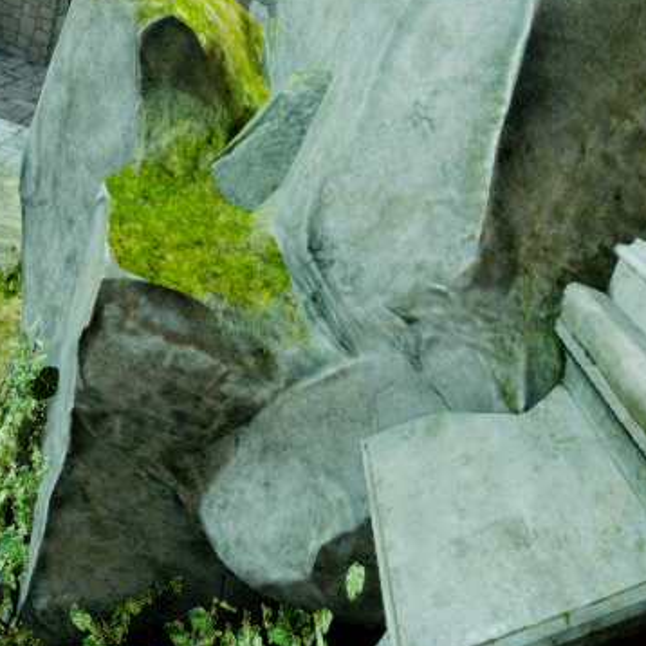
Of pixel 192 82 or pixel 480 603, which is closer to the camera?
pixel 480 603

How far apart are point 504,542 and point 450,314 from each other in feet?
2.62

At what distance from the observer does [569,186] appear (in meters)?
1.98

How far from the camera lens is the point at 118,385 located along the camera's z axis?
8.97ft

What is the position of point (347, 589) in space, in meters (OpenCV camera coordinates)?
(0.13, 1.18, 2.64)

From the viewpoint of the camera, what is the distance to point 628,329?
184cm

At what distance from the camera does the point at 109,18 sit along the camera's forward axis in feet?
10.7

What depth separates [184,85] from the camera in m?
3.23

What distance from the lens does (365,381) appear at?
92.6 inches

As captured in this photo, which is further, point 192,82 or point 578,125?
point 192,82

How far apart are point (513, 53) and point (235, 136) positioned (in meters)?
1.85

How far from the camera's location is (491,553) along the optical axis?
5.40 ft

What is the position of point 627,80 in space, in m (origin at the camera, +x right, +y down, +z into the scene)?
(1.11, -0.88, 1.92)

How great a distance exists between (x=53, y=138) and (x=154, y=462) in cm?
228

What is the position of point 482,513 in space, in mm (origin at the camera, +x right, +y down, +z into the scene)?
(498, 584, 1757)

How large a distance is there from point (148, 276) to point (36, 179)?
2256mm

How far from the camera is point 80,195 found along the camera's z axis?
152 inches

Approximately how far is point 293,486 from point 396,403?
2.35 ft

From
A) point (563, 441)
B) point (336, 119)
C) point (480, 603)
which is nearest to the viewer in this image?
point (480, 603)

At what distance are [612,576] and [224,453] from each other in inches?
72.5

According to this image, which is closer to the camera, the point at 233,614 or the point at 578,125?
the point at 578,125

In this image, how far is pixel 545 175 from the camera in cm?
196

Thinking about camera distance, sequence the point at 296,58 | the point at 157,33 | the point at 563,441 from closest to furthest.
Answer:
the point at 563,441 < the point at 157,33 < the point at 296,58
